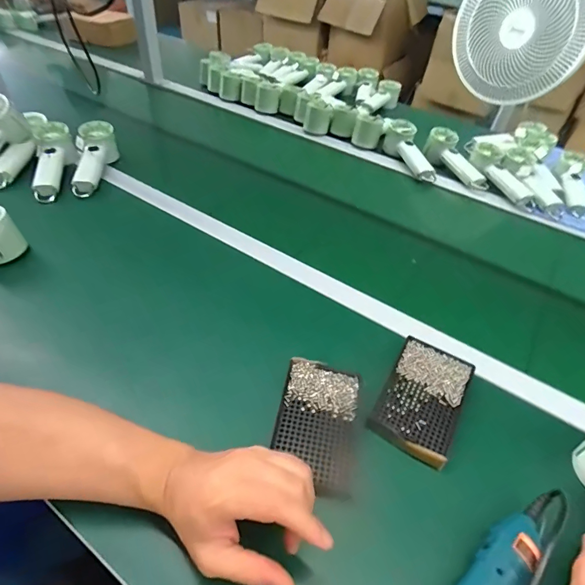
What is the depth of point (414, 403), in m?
0.45
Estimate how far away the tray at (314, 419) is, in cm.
42.7
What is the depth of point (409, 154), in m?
0.85
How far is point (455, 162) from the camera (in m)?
0.87
